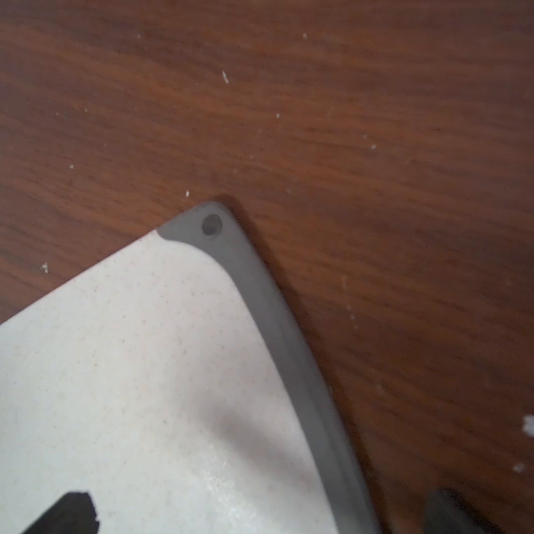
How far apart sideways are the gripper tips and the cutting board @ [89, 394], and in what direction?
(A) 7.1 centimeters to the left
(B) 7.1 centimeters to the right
(A) 7.1 centimeters to the left
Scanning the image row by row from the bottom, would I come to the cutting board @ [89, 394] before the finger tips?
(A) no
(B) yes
(A) no
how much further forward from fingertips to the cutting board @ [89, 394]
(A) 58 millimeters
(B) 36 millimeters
(A) 58 millimeters
